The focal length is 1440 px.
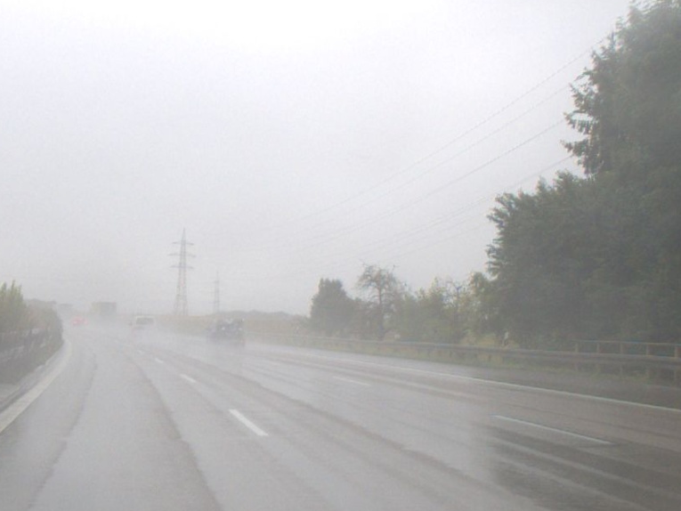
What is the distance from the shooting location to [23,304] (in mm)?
36684

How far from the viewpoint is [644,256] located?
53.3 metres

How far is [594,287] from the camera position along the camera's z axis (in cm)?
5498

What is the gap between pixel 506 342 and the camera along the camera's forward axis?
5439 centimetres

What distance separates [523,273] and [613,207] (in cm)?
455

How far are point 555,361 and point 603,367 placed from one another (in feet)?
5.23

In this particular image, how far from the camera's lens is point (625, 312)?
5351cm

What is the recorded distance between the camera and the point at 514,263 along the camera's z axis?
61496 mm

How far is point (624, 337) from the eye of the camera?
50379 millimetres

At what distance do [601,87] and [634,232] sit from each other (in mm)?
19409

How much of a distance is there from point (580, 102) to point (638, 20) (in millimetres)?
23782

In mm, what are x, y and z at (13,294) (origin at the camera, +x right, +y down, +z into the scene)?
(-9004, 1006, 39062)

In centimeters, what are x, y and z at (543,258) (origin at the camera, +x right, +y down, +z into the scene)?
(800, 15, 5862)

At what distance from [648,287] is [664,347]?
2074 millimetres

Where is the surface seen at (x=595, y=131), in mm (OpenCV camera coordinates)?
(12355, -5728, 72460)

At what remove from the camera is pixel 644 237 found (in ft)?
178

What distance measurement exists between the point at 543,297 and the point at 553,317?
2.73ft

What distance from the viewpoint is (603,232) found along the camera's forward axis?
2215 inches
